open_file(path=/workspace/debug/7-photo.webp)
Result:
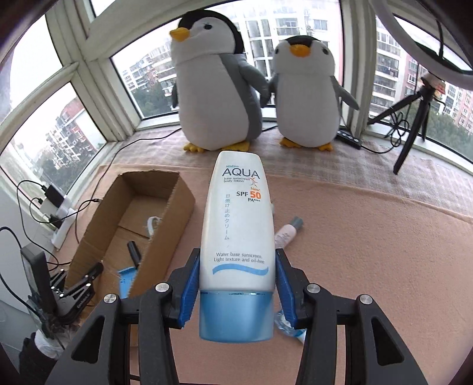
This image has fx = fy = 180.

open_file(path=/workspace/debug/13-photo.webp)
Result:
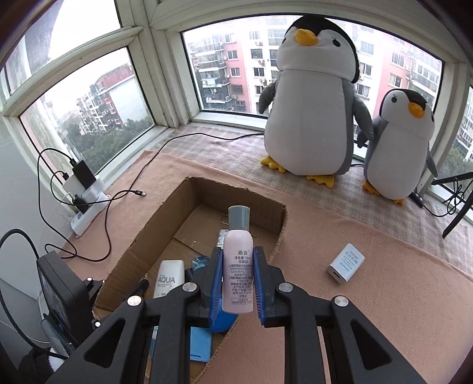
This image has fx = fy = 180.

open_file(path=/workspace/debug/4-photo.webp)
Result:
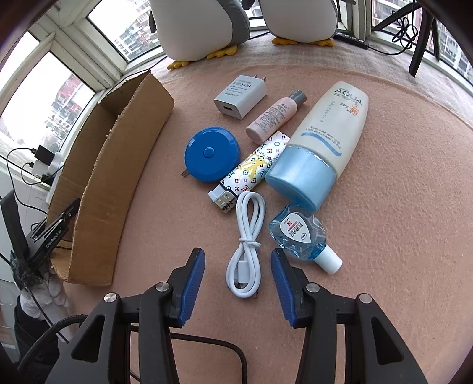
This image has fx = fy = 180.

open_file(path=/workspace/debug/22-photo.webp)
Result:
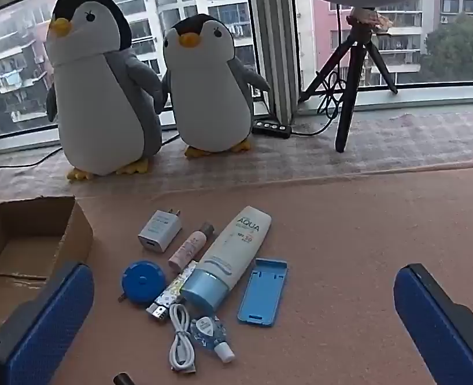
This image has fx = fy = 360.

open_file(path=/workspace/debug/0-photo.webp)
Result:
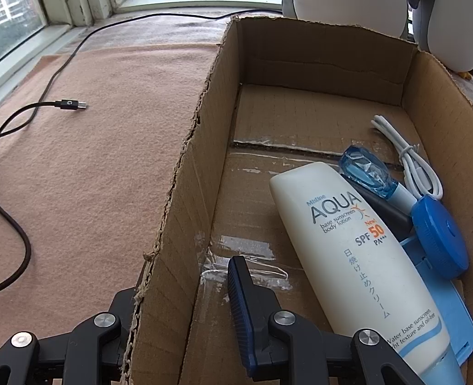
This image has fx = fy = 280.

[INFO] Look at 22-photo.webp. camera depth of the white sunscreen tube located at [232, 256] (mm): 377
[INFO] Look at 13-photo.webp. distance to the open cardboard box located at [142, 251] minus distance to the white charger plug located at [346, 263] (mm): 33
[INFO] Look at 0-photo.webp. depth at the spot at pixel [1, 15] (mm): 243
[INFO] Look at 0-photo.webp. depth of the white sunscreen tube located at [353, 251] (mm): 106
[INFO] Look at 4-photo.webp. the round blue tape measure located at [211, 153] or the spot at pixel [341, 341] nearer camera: spot at pixel [341, 341]
